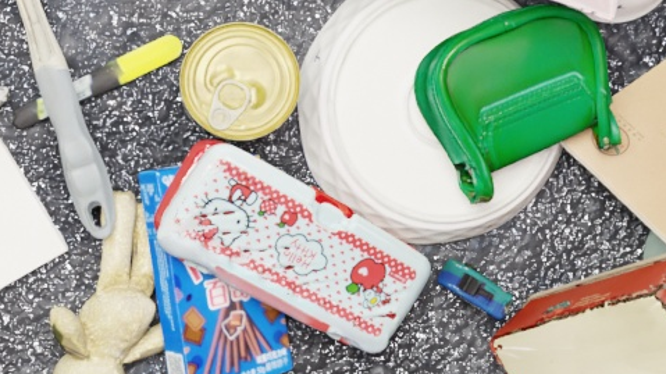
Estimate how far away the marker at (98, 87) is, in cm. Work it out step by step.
Edges: (13, 122), (181, 42)
Actual size across the view ~ 12.9 cm
Size in pixels = sqrt((181 - 13)**2 + (122 - 42)**2) = 186 px
Focal length ~ 1280 px
Depth = focal length * actual size / size in pixels = 1280 * 12.9 / 186 = 88.8 cm
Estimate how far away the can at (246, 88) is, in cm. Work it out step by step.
Edges: (179, 81), (299, 81)
Actual size across the view ~ 8.1 cm
Size in pixels = 299 - 179 = 120 px
Depth = focal length * actual size / size in pixels = 1280 * 8.1 / 120 = 86.4 cm
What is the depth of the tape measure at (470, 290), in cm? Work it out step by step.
Edges: (438, 271), (506, 313)
Actual size across the view ~ 5.9 cm
Size in pixels = sqrt((506 - 438)**2 + (313 - 271)**2) = 80 px
Depth = focal length * actual size / size in pixels = 1280 * 5.9 / 80 = 94.4 cm
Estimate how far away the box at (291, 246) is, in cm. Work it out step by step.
Edges: (171, 182), (410, 309)
Actual size across the view ~ 18.4 cm
Size in pixels = sqrt((410 - 171)**2 + (309 - 182)**2) = 271 px
Depth = focal length * actual size / size in pixels = 1280 * 18.4 / 271 = 86.9 cm
